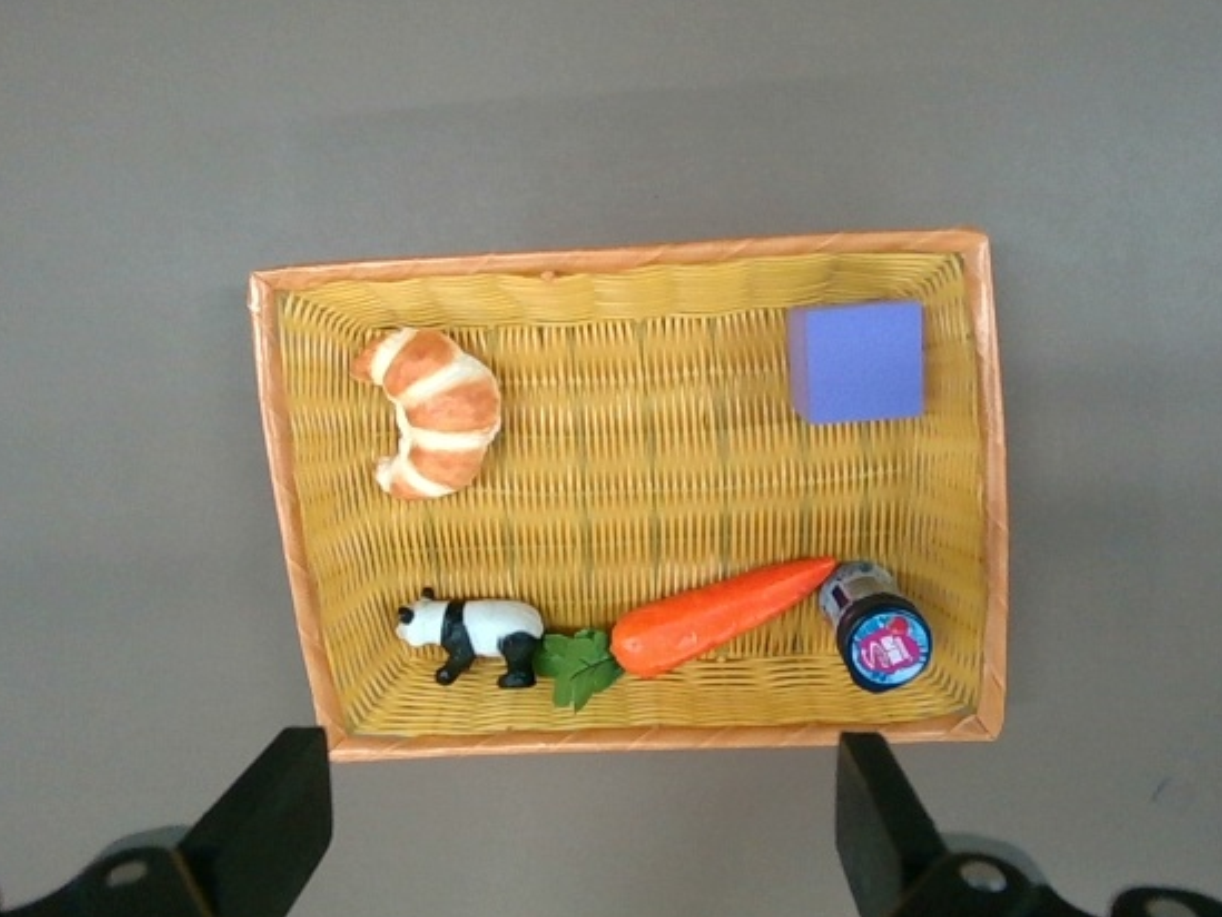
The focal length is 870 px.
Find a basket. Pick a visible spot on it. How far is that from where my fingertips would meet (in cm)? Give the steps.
Where the fingertips would meet: at (582, 783), depth ≈ 16.4 cm
Basket: at (653, 470), depth ≈ 53.0 cm
Forward = object depth - fingertip depth = 53.0 - 16.4 = 36.6 cm
Right of the fingertips ≈ 2.0 cm
Down from the fingertips ≈ -5.4 cm
Total distance = √(forward² + right² + down²) = √(36.6² + 2.0² + (-5.4)²) = 37.1 cm
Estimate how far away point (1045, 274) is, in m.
0.510
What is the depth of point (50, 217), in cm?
52.1
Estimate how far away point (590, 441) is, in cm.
52.8
